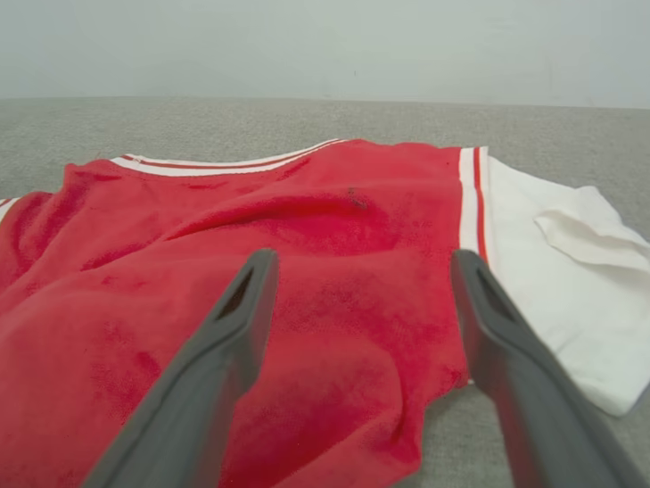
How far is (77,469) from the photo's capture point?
116 mm

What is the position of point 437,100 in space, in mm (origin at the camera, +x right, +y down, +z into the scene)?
(140, -180, 533)

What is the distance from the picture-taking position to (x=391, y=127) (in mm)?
335

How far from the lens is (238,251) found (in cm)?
19.1

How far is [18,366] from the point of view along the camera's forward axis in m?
0.129

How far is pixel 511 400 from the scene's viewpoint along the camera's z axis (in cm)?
7.2

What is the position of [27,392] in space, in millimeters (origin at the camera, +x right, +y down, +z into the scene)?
(-82, 41, 125)

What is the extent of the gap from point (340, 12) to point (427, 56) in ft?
0.370

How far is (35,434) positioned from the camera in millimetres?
119

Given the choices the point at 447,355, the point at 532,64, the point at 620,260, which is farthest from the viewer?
the point at 532,64

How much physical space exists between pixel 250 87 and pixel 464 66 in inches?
10.73

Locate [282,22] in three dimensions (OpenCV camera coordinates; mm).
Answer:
(-50, -262, 514)

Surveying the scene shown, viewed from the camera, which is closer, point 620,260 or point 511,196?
point 620,260

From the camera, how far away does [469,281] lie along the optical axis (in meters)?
0.092

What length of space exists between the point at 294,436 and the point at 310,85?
1.624 ft

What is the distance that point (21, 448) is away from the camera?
0.381 feet

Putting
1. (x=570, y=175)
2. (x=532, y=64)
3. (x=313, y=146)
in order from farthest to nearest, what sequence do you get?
1. (x=532, y=64)
2. (x=313, y=146)
3. (x=570, y=175)

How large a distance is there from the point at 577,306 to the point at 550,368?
13.3 centimetres

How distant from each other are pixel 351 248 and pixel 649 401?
133 mm

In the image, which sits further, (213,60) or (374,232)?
(213,60)

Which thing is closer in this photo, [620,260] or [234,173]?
[620,260]

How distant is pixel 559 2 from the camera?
0.437 meters

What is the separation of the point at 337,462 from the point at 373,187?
129 millimetres
